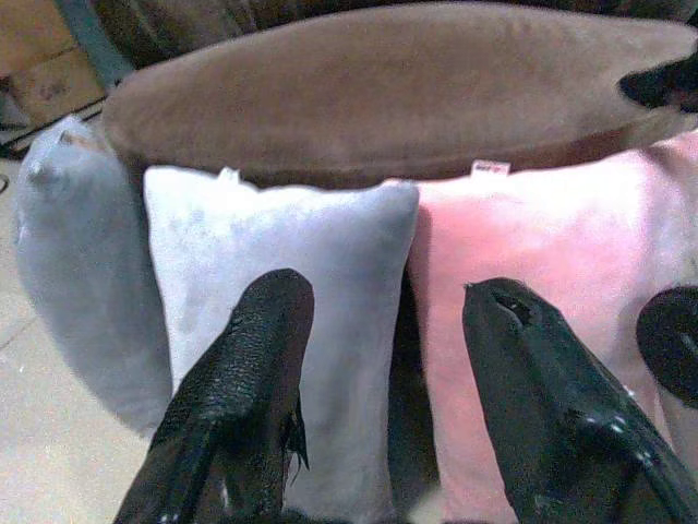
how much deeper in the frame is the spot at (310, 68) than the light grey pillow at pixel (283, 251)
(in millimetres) 117
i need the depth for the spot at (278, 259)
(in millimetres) 341
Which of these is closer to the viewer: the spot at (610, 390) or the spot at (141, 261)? spot at (610, 390)
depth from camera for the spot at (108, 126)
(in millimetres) 550
